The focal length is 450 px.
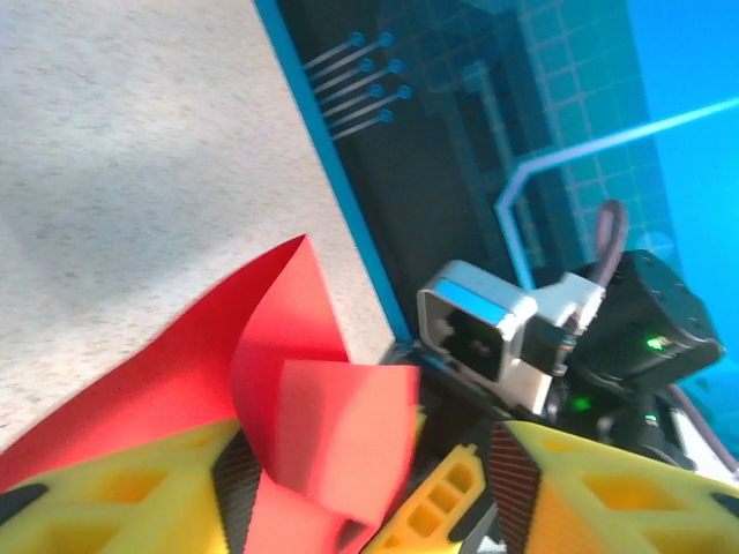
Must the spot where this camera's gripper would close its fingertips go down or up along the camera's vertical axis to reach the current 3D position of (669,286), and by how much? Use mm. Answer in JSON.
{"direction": "up", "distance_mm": 29}

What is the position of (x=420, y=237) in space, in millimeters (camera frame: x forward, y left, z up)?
(714, -81, 62)

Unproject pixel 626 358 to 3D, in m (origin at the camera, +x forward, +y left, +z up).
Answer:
(0.232, -0.134, -0.043)

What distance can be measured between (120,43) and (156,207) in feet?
0.498

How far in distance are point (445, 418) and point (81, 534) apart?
0.177 m

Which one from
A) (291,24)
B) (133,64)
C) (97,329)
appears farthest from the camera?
(291,24)

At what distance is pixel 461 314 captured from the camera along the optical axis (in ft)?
0.592

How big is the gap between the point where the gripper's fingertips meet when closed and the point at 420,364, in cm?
13.6

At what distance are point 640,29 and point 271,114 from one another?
1.452 ft

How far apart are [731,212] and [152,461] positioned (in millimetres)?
675

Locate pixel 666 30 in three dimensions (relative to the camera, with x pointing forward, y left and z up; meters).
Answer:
(0.496, -0.332, 0.274)

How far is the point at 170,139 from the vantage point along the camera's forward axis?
1.382 ft

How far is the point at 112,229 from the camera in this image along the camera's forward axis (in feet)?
1.157

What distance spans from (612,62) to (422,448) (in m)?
0.533

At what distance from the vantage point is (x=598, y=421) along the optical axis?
262 mm

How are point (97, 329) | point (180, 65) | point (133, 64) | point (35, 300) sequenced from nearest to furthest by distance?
point (35, 300), point (97, 329), point (133, 64), point (180, 65)

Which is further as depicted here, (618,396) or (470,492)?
(618,396)

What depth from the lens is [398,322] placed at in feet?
2.509

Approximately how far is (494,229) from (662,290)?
44.5 cm

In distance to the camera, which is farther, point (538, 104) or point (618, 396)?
point (538, 104)

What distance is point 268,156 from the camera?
544mm

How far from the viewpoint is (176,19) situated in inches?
18.17

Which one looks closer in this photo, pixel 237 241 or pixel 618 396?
pixel 618 396

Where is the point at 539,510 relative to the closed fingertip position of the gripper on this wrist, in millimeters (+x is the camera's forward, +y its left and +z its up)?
(-19, -27, -5)

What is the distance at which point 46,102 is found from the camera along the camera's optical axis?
33.1 cm

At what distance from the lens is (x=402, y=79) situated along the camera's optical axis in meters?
0.631

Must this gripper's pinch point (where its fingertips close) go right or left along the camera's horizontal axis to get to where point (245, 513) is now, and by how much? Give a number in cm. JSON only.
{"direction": "left", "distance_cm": 2.8}
